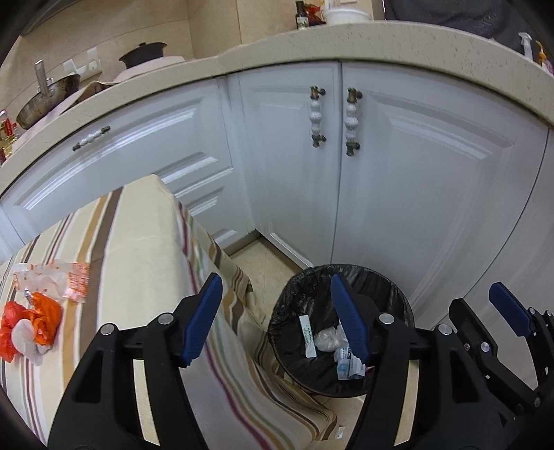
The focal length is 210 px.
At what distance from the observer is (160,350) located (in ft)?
0.183

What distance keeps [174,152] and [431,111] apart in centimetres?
61.8

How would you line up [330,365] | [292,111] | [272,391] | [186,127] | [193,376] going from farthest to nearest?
[186,127] > [292,111] > [330,365] > [272,391] > [193,376]

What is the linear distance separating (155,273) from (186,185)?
0.519 metres

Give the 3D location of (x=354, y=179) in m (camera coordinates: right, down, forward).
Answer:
(0.148, -0.085, 0.387)

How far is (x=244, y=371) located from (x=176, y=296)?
14.0 cm

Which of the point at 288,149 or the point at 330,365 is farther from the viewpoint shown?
the point at 288,149

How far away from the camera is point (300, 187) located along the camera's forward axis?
1.748 ft

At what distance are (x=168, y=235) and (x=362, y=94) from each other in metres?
0.342

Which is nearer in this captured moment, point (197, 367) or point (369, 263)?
point (197, 367)

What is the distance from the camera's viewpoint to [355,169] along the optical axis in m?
0.372

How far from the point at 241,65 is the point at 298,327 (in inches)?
24.23

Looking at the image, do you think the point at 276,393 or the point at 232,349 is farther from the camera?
the point at 276,393

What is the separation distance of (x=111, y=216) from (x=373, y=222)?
1.538 ft

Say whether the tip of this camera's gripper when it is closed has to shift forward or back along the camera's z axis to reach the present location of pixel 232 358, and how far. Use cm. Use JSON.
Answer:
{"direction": "forward", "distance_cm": 7.2}

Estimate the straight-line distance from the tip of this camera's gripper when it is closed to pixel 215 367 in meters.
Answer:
0.102

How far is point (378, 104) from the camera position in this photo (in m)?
0.266

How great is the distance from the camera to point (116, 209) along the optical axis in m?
0.271

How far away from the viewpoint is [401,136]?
0.266 metres

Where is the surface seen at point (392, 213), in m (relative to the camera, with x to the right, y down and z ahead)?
(0.210, -0.019, 0.349)

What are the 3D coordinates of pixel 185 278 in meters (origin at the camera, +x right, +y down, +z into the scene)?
(-0.091, 0.054, 0.193)

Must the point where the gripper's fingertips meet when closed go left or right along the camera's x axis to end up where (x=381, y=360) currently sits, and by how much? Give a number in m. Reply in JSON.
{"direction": "right", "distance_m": 0.034}

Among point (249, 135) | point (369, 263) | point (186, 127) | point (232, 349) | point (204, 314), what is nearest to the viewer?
point (204, 314)

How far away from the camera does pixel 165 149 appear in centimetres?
52.3

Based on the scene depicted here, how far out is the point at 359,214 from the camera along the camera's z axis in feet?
1.380

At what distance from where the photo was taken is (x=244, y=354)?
257mm

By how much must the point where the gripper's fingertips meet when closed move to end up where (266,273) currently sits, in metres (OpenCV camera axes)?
(-0.047, 0.174, 0.747)
